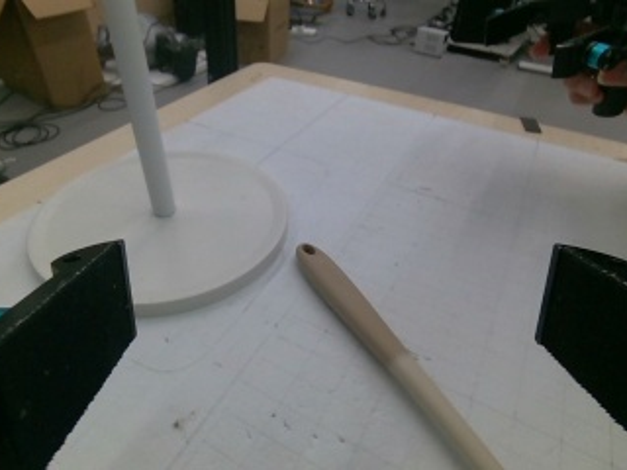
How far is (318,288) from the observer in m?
0.300

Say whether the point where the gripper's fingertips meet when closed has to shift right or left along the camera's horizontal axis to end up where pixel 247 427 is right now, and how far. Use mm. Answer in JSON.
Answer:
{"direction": "left", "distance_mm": 39}

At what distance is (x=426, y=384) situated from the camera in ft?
0.788

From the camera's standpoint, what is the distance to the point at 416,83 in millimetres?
2472

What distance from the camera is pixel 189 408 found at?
0.234 metres

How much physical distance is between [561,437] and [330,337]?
13.9 cm

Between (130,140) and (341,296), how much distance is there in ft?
1.167

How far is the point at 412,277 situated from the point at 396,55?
2824 mm

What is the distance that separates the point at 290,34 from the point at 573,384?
3.256 meters

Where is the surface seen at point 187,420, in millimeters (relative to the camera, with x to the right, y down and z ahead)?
(-69, 101, 228)

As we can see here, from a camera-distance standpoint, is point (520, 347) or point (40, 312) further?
point (520, 347)

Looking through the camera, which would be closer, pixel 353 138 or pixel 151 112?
pixel 151 112

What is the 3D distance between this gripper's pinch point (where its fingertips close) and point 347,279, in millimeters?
189

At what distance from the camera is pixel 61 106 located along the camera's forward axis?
1.965m

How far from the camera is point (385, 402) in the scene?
24.6cm

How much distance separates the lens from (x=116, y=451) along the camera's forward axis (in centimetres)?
21.2

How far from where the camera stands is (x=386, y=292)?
0.314m

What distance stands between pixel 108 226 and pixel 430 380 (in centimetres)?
26.3

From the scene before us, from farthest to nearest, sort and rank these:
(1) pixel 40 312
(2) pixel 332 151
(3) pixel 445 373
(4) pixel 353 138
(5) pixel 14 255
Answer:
(4) pixel 353 138, (2) pixel 332 151, (5) pixel 14 255, (3) pixel 445 373, (1) pixel 40 312

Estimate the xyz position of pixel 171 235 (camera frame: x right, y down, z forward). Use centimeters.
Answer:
(-11.2, 0.1, 32.9)

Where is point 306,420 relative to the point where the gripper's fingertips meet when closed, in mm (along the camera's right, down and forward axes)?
(-8, 95, 120)

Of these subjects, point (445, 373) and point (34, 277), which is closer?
point (445, 373)

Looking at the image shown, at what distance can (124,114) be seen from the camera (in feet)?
6.374

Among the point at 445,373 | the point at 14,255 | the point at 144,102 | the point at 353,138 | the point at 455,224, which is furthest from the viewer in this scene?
the point at 353,138

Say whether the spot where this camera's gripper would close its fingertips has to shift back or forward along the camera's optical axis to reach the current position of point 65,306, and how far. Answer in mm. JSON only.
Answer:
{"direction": "back", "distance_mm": 47}

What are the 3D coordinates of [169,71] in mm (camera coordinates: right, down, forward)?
(-785, -892, 2274)

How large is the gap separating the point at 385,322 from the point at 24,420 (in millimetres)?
254
